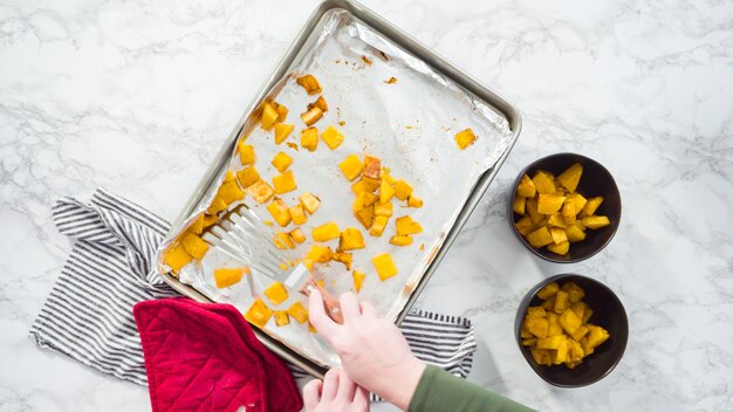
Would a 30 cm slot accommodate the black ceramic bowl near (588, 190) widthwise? yes
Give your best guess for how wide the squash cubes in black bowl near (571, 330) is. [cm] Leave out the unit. 13.5
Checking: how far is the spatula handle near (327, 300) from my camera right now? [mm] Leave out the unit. 1067
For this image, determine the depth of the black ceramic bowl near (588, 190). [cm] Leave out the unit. 114.0
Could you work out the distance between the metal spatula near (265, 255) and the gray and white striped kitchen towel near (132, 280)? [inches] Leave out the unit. 7.1
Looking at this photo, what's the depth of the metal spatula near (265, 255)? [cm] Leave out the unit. 109.4
